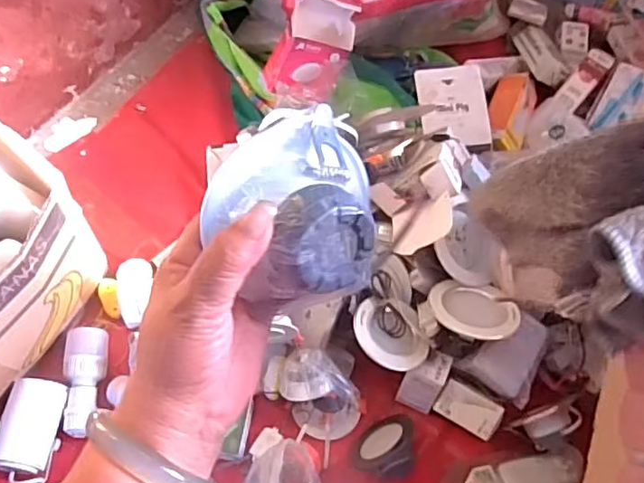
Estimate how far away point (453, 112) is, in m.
0.887
